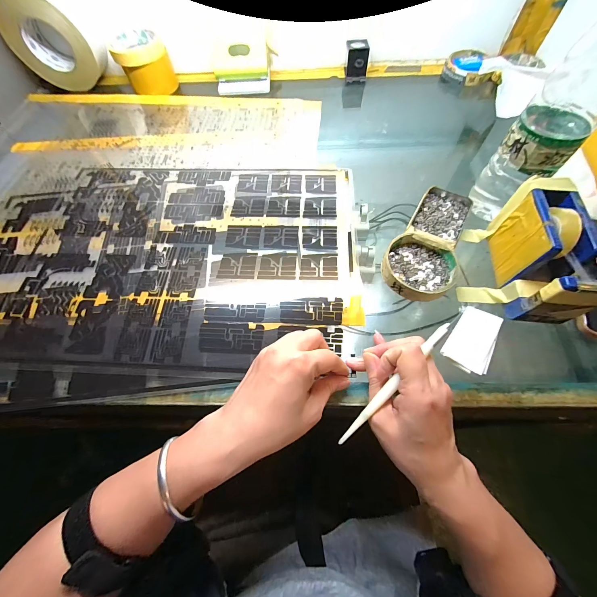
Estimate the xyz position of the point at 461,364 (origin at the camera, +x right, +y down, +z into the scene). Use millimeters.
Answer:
(165, 67, 277)

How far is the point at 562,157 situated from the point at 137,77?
676 mm

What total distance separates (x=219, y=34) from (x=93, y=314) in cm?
54.2

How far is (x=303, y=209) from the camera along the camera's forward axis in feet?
1.230

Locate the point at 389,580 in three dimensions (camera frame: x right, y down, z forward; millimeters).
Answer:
(104, 324, 315)

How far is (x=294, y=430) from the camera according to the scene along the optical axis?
0.207 meters

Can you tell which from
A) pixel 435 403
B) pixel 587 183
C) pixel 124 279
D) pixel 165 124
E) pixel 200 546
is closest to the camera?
pixel 435 403

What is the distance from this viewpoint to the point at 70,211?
388 millimetres

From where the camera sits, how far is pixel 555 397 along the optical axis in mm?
271

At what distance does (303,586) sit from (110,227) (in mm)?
458

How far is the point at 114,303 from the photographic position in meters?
0.318

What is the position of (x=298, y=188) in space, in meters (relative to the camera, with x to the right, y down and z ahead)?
(0.000, -0.158, 0.394)

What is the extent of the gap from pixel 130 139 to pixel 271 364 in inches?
19.30

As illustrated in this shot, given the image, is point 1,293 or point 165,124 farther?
point 165,124

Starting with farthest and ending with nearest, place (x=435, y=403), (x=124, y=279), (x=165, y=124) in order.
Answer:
(x=165, y=124)
(x=124, y=279)
(x=435, y=403)

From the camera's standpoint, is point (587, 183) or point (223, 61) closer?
point (587, 183)

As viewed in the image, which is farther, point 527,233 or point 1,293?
point 1,293

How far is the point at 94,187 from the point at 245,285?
29.8cm

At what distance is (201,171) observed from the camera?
0.419m

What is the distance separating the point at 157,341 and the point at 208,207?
0.194 metres

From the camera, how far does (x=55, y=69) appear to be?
52.3 centimetres

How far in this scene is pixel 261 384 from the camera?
213mm

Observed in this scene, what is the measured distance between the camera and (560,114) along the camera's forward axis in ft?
0.971
